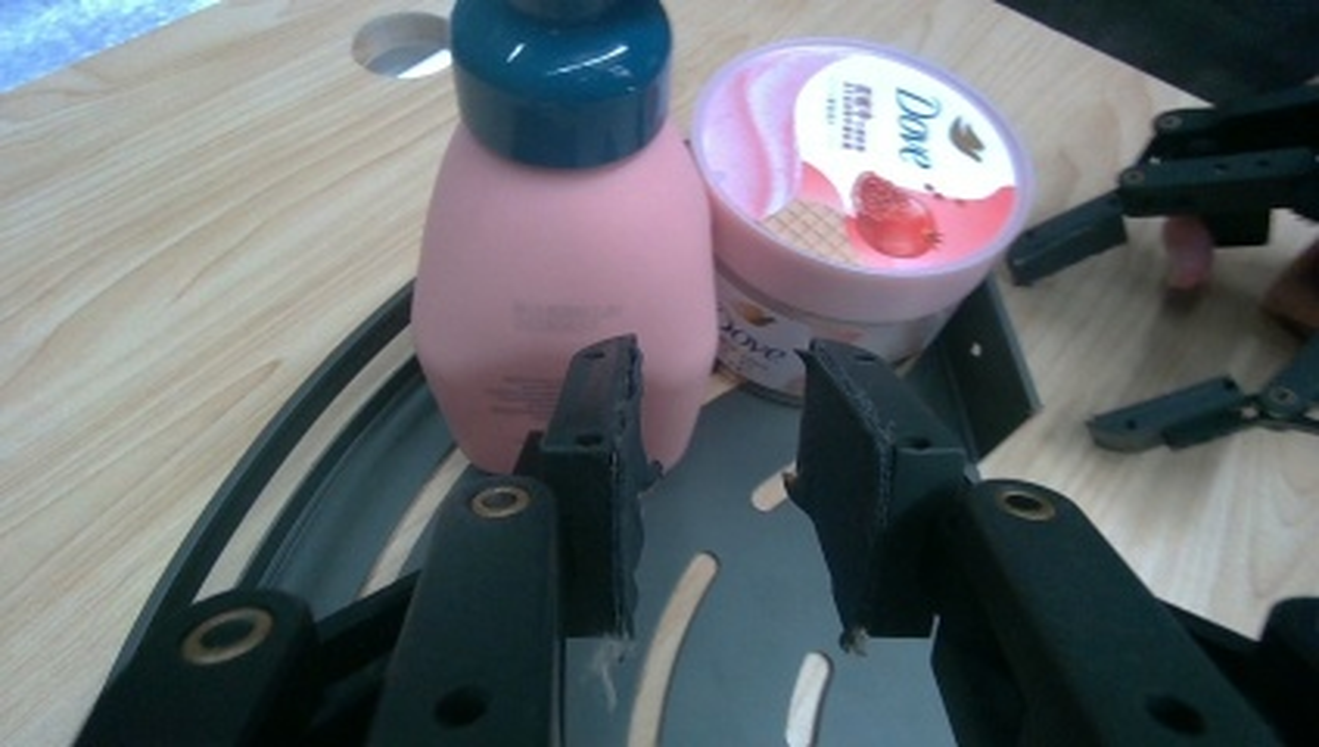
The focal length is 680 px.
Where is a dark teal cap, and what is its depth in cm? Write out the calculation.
Position in the image: (561, 60)
Edge pixels: (455, 84), (667, 84)
Span in the image = 667 - 455 = 212 px
Physical span: about 3.5 cm
Distance = focal length * physical span / span in the image = 680 * 3.5 / 212 = 11.2 cm
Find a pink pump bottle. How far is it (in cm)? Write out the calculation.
Position in the image: (564, 244)
Edge pixels: (424, 236), (707, 236)
Span in the image = 707 - 424 = 283 px
Physical span: about 5.6 cm
Distance = focal length * physical span / span in the image = 680 * 5.6 / 283 = 13.5 cm
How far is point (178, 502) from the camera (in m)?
0.195
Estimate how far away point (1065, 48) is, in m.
0.349
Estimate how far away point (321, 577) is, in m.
0.187
